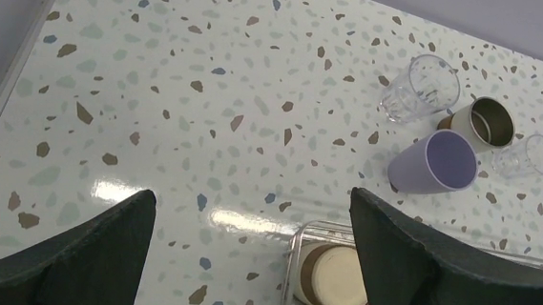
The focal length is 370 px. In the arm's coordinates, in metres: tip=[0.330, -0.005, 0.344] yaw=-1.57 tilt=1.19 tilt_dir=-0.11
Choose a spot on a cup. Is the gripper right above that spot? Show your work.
Cup: pixel (438, 163)
Spot straight below the gripper: (194, 238)
Error right in the image ≈ 0.318 m
Error up in the image ≈ 0.100 m
Image right, in the arm's axes = (cos(yaw), sin(yaw)) = (cos(-1.57), sin(-1.57)) = (0.001, -1.000)
Image up, in the arm's axes = (-sin(yaw), cos(yaw)) = (1.000, 0.001)
Move = error right × image right + error up × image up = 0.318 × (0.001, -1.000) + 0.100 × (1.000, 0.001) = (0.100, -0.318) m
New position = tip + move = (0.330, -0.005) + (0.100, -0.318) = (0.430, -0.323) m
Length of the move = √(0.100² + (-0.318)²) = 0.333 m
Lined up (within 0.02 m)? 0.333 ≥ 0.02, so no
